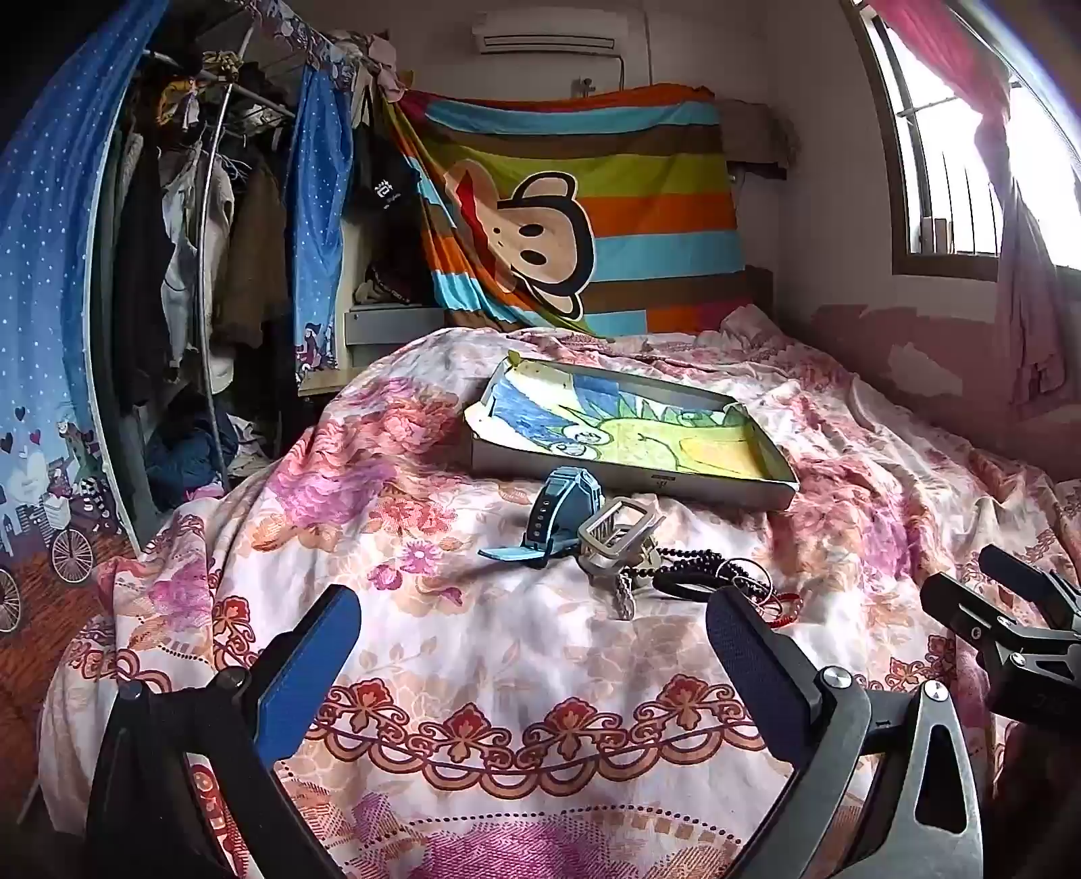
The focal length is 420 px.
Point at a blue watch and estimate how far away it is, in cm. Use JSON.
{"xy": [564, 504], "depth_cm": 30.5}
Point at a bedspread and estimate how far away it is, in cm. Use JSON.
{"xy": [473, 642], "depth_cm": 21.9}
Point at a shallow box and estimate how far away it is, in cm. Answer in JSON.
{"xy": [632, 473], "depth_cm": 38.0}
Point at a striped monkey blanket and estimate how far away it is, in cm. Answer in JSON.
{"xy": [574, 203], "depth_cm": 150.3}
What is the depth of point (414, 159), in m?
1.201
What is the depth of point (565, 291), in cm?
164.3
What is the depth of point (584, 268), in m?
1.628
